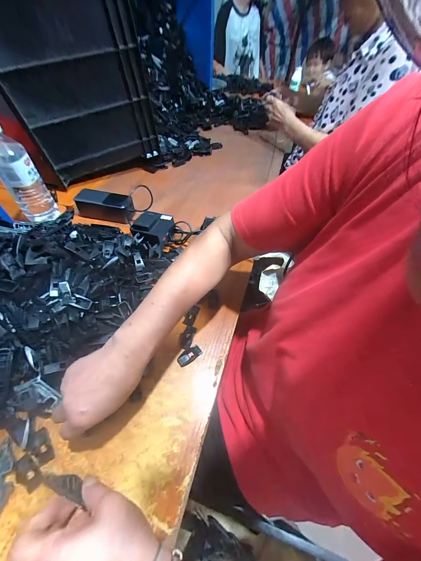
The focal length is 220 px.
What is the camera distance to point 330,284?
232 mm

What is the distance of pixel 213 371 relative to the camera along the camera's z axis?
363mm

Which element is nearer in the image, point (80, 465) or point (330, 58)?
point (80, 465)

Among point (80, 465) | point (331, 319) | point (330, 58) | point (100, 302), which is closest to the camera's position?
point (331, 319)

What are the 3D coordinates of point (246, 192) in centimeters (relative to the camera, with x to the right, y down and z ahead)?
(11.6, -28.7, 72.3)

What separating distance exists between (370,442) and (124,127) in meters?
0.78

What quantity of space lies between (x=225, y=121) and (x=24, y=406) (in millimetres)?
1253

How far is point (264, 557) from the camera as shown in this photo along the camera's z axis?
1.894 ft

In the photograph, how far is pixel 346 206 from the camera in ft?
0.71

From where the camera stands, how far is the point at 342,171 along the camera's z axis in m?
0.21

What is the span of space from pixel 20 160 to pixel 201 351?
1.714 feet

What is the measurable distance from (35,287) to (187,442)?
0.32 metres

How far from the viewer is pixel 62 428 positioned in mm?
261

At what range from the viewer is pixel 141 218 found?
49.0 centimetres

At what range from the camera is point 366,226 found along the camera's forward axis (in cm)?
20.3

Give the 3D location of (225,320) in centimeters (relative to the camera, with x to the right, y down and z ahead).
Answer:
(2.8, 7.6, 42.0)

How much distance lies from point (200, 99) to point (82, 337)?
1.25 m

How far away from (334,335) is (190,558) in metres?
0.80

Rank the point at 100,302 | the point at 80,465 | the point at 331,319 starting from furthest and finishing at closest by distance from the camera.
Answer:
the point at 100,302 → the point at 80,465 → the point at 331,319

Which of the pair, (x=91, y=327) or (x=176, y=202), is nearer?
(x=91, y=327)

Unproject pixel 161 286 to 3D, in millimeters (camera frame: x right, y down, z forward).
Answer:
(-68, 8, 306)

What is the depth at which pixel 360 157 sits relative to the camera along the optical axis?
0.20 metres

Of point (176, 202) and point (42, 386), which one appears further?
point (176, 202)
